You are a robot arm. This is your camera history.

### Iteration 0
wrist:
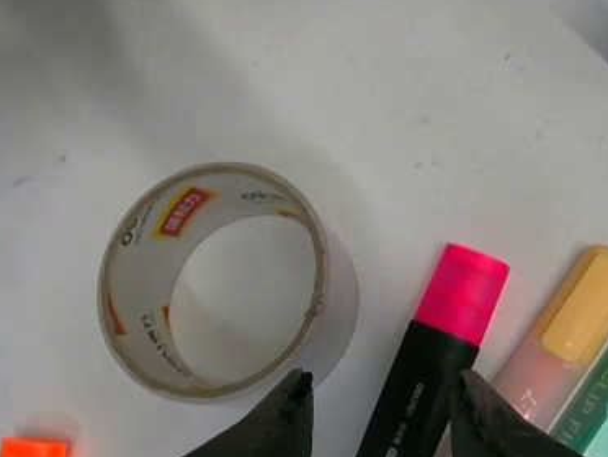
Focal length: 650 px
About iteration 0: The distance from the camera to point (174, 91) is 0.305 metres.

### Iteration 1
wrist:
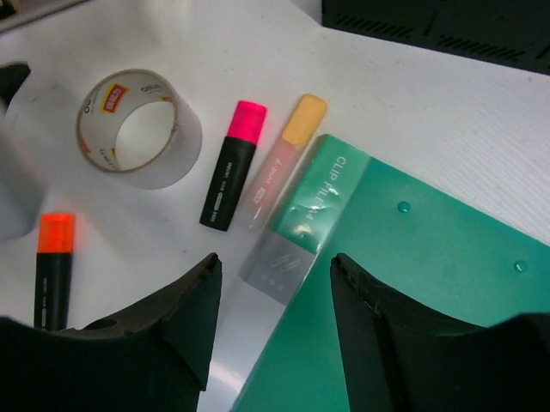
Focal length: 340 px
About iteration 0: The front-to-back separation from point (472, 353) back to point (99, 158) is 0.084 metres.

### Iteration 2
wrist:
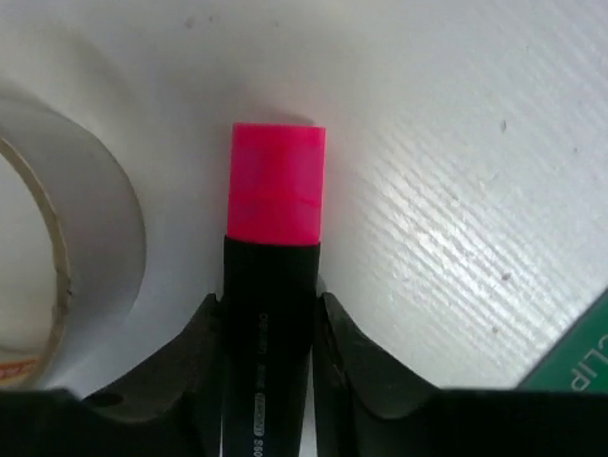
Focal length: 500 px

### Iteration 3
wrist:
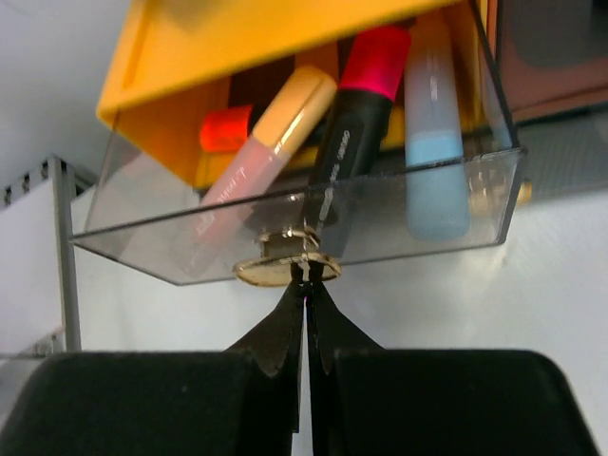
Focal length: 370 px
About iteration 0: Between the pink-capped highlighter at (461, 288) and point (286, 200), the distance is 0.073 metres.
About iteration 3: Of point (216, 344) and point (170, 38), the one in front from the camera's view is point (170, 38).
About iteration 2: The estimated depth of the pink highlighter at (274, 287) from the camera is 0.130 metres.
